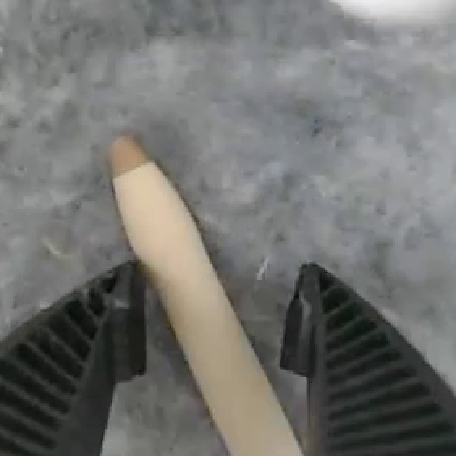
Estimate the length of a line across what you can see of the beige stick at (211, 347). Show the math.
True size ≈ 1.1 cm
Opposite edges: (187, 359), (244, 332)
Apparent size = √((244 − 187)² + (359 − 332)²) = 63 px
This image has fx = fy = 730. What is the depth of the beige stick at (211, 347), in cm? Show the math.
Depth = focal length × true size / apparent size = 730 × 1.1 / 63 = 12.7 cm
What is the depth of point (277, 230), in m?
0.125
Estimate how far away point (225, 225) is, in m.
0.125
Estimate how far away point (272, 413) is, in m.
0.123
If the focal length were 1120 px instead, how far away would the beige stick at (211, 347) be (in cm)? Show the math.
Depth = focal length × true size / apparent size = 1120 × 1.1 / 63 = 19.6 cm
